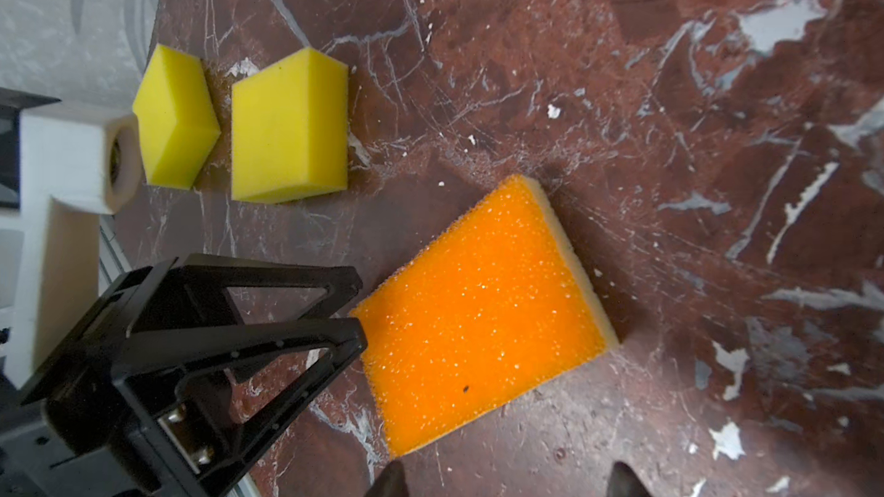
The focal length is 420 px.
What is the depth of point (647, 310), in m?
0.15
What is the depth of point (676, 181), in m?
0.14
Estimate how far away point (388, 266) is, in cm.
22.4
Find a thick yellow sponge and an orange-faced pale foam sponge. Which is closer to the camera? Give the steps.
Thick yellow sponge: at (288, 102), depth ≈ 23.6 cm
Orange-faced pale foam sponge: at (486, 318), depth ≈ 16.3 cm
Compare the depths: 16.3 < 23.6
Answer: orange-faced pale foam sponge
